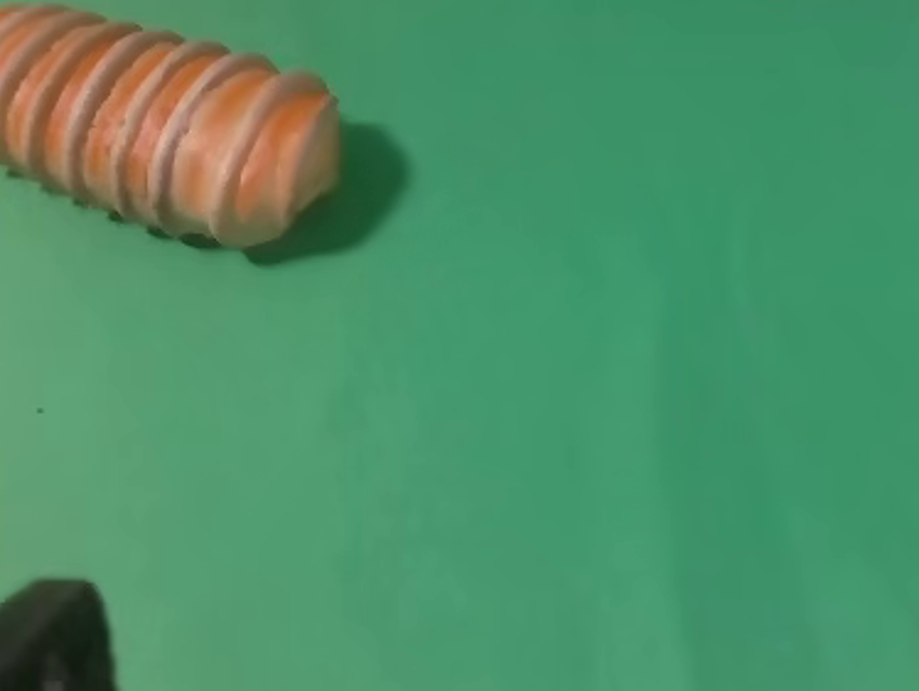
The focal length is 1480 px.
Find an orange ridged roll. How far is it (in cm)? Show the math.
Location: (183, 136)
Endpoints: (108, 210), (161, 33)
Size in the image = √((161 - 108)² + (210 - 33)²) = 185 px
Actual size ≈ 5.9 cm
Distance from the camera = focal length · actual size / size in the image = 1480 · 5.9 / 185 = 47.2 cm
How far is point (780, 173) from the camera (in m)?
0.463
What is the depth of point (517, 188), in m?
0.470
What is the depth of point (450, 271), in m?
0.450
